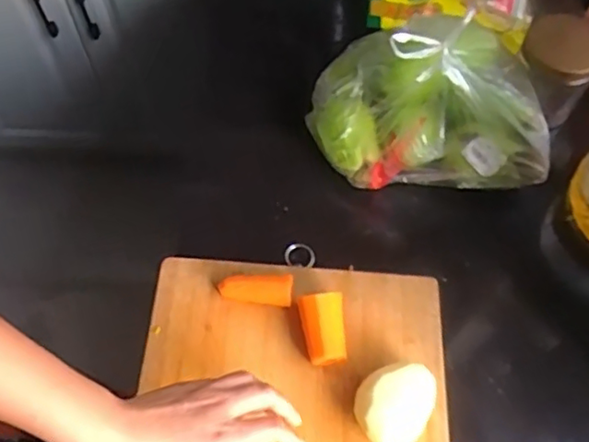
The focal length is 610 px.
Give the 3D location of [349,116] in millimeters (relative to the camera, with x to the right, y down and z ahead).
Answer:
(57, -108, 636)

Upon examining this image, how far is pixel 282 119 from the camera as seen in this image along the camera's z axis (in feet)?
4.77

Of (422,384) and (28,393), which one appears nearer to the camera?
(28,393)

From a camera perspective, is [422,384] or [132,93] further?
[132,93]

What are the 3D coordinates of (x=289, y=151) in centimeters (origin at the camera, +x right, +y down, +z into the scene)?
(-1.2, -17.6, 155.4)

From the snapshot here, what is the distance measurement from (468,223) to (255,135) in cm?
74.5

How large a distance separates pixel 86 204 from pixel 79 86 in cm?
40.9

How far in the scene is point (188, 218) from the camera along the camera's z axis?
1615 mm

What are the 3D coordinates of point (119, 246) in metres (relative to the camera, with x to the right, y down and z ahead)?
(-0.478, 0.071, 1.655)

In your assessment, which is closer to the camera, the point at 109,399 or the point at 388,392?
the point at 109,399

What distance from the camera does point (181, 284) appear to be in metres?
0.58

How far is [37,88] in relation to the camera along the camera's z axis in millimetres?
1199

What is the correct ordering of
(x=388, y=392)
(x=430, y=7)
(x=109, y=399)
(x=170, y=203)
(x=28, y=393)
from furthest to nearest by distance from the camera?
(x=170, y=203) → (x=430, y=7) → (x=388, y=392) → (x=109, y=399) → (x=28, y=393)

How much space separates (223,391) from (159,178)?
1.12 metres

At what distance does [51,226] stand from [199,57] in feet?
2.18

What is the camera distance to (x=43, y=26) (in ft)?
3.45

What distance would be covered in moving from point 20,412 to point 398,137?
16.44 inches

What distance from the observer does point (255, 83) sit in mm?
1326

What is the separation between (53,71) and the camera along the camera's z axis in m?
1.16

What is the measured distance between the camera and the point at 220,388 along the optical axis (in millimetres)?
455

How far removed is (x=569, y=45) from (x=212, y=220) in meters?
1.11

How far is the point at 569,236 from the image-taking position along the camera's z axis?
677 millimetres

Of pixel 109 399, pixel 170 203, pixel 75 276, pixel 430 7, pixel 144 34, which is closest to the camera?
pixel 109 399
